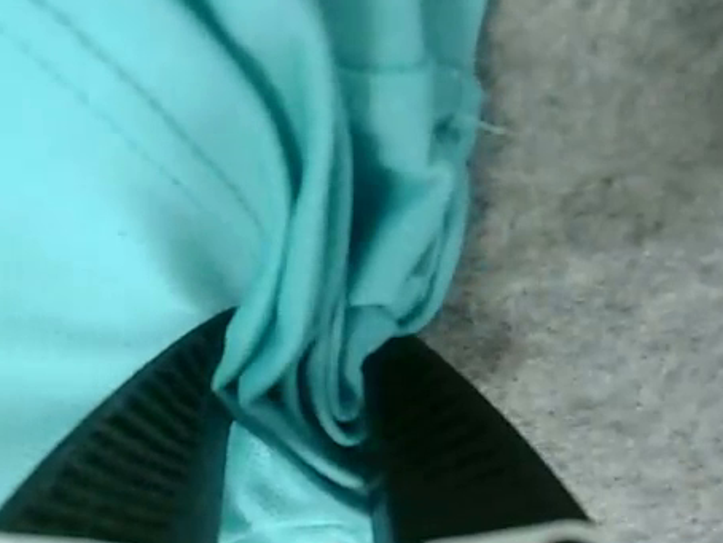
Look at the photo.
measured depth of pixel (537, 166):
3.8 inches.
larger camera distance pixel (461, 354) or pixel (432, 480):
Pixel (461, 354).
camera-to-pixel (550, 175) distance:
3.9 inches.
